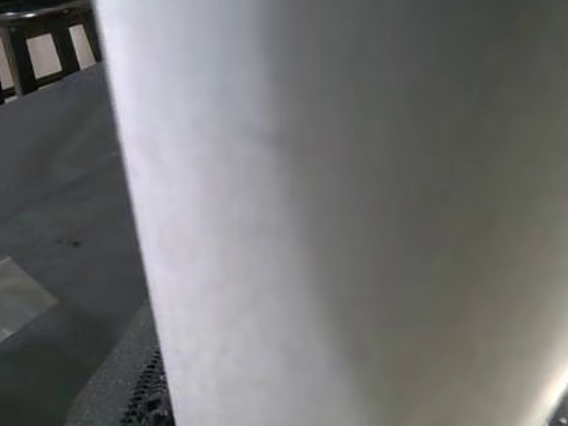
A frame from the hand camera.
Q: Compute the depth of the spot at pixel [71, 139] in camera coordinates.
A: Approximately 17.7 inches
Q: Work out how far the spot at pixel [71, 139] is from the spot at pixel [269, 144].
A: Approximately 17.4 inches
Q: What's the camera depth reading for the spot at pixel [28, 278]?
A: Approximately 12.6 inches
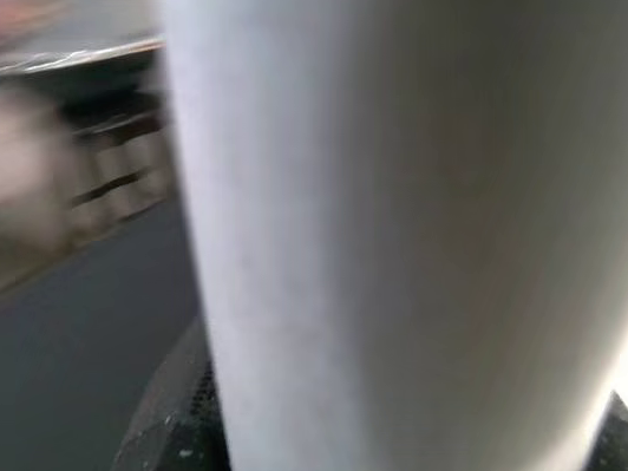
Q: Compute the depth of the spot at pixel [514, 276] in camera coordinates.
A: Approximately 1.9 inches
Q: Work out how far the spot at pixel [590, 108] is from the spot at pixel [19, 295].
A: Approximately 14.3 inches
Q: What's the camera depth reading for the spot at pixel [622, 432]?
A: Approximately 2.6 inches
